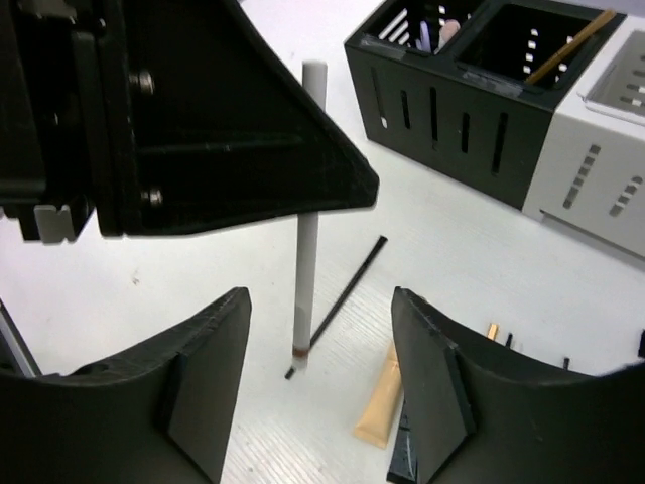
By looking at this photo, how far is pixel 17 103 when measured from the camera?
81mm

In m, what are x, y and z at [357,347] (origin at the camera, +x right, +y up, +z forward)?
(0.034, -0.095, 0.352)

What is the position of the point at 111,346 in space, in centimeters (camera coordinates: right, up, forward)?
(-22.2, -11.3, 42.2)

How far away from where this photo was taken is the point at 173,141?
10.9 cm

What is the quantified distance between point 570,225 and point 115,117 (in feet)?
1.233

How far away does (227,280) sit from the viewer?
42.2cm

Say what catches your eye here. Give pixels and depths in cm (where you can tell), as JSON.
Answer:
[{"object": "white pencil", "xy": [307, 243]}, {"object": "tan tube", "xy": [378, 408], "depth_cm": 31.1}, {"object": "tan stick", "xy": [569, 45], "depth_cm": 29.6}, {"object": "thin black brush", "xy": [348, 292], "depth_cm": 37.7}, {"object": "white organizer", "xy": [595, 162], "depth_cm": 27.1}, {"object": "black organizer", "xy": [454, 112], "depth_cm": 32.7}]

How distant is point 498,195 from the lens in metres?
0.374

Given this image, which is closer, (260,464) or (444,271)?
(260,464)

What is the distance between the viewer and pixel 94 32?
3.41 inches

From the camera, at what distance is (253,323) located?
1.280 ft

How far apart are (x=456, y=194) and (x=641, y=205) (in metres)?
0.154

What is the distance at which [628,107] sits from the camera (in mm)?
316

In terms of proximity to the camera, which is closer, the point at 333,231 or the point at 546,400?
the point at 546,400

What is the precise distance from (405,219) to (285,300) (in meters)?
0.145

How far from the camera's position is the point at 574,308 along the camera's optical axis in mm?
320

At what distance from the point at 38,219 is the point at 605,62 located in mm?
337

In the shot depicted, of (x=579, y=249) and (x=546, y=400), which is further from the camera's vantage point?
(x=579, y=249)
